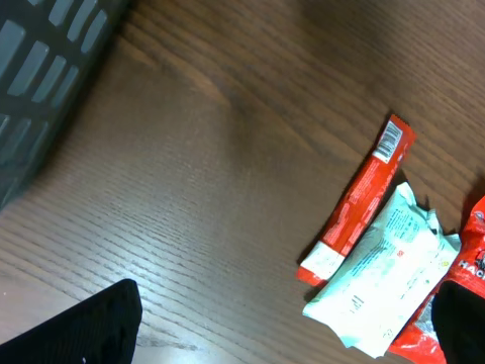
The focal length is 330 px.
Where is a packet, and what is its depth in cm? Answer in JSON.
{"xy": [368, 301], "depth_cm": 25.9}
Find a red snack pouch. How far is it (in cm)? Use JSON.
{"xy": [357, 207], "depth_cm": 26.8}
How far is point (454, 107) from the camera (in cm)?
29.1
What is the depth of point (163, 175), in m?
0.25
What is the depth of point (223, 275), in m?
0.26
